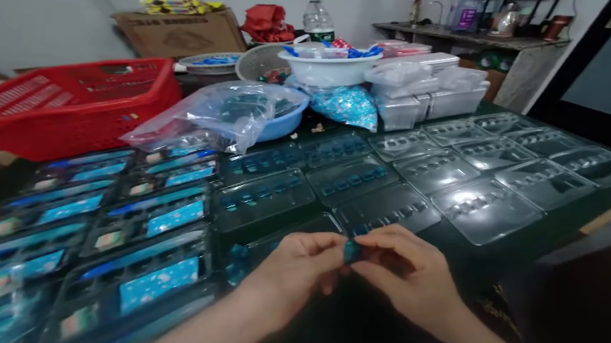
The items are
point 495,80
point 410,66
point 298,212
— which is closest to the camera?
point 298,212

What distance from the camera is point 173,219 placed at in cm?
44.1

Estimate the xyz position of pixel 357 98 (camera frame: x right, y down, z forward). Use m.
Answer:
(0.127, -0.250, 0.530)

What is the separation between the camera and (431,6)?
129.8 cm

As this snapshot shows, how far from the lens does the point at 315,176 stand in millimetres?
460

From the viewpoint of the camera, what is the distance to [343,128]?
0.578m

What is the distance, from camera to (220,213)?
0.446 meters

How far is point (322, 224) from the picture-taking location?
37.9 centimetres

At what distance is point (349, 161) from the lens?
18.76 inches

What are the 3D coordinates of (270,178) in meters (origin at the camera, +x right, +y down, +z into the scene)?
(-0.064, 0.014, 0.482)

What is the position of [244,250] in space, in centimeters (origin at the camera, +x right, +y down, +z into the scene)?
(-7.4, 13.6, 36.7)

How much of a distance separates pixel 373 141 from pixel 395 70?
0.247 metres

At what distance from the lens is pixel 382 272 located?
0.216 meters

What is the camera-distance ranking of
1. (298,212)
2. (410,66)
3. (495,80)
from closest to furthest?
(298,212)
(410,66)
(495,80)

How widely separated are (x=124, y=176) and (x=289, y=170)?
323mm

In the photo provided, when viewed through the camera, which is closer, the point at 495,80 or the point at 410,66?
the point at 410,66

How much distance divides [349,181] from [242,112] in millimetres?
268

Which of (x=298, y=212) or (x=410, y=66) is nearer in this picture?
(x=298, y=212)

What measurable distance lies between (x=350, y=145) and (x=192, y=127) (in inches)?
12.54

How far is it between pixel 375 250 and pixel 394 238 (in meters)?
0.037

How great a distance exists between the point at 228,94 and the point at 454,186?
48.9 cm

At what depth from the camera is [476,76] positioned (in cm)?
47.1
